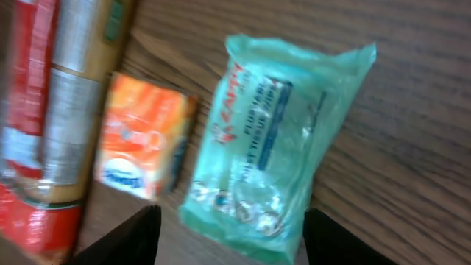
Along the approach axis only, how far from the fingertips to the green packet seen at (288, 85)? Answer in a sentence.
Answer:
For the fingertips to be even with the green packet seen at (288, 85), the arm must advance 48 mm.
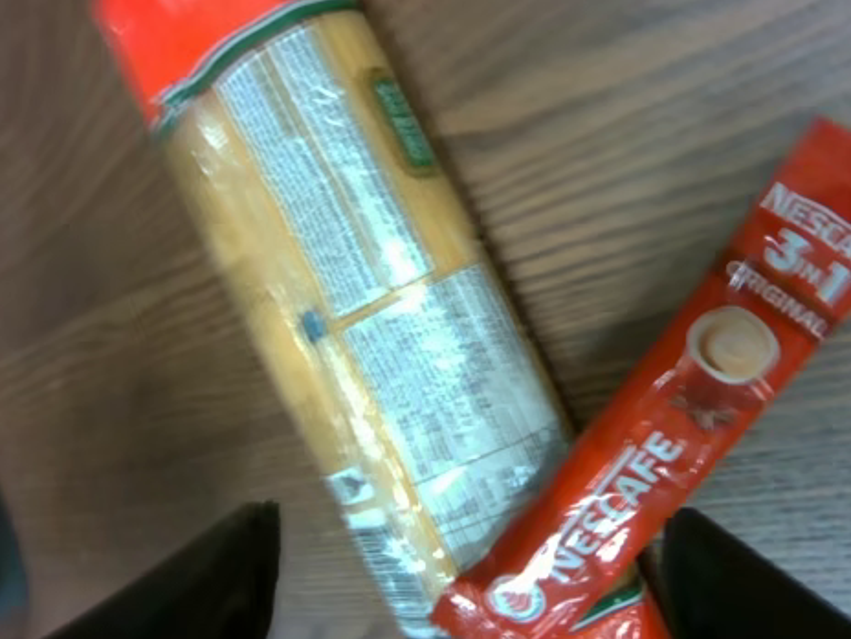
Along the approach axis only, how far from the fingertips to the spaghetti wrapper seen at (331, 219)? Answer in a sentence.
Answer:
For the fingertips to be even with the spaghetti wrapper seen at (331, 219), the arm must advance 88 mm.
